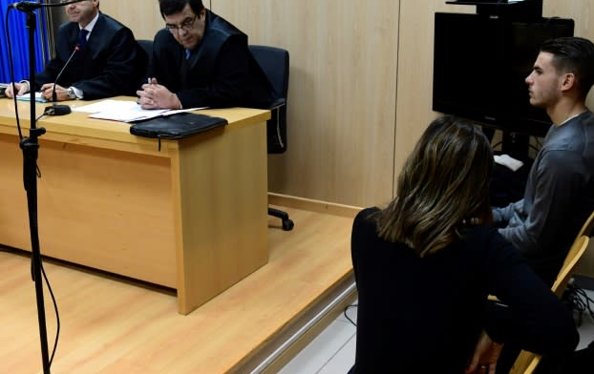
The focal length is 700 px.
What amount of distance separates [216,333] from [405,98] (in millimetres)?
1724

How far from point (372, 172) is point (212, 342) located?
167 centimetres

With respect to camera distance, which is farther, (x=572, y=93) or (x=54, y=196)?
(x=54, y=196)

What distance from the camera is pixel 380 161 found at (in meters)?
3.90

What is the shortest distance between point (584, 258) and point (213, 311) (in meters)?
1.84

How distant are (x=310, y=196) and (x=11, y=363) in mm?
2107

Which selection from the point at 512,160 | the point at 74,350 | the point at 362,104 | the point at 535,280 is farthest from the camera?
the point at 362,104

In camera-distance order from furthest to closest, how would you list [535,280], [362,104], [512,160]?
[362,104] > [512,160] > [535,280]

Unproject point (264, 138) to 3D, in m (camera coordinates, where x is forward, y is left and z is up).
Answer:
(3.04, 0.14, 0.21)

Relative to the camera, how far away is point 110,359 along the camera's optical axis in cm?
249

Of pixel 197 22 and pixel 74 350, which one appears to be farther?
pixel 197 22

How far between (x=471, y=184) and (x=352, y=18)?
7.88 feet

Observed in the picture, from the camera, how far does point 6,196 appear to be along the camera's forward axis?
10.7 ft

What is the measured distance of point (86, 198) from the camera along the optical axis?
2.99 m

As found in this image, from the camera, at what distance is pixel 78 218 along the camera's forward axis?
3.05 meters

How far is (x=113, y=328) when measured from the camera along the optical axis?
2705 millimetres

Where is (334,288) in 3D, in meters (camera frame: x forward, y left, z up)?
(3.15, -0.17, -0.46)

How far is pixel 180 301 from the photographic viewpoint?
278 cm

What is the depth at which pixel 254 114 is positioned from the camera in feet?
9.74

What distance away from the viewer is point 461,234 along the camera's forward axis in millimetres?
1480

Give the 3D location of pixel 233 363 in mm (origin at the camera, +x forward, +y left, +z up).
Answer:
(2453, 224, -620)

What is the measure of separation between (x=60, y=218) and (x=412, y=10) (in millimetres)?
2007

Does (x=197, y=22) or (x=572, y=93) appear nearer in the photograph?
(x=572, y=93)
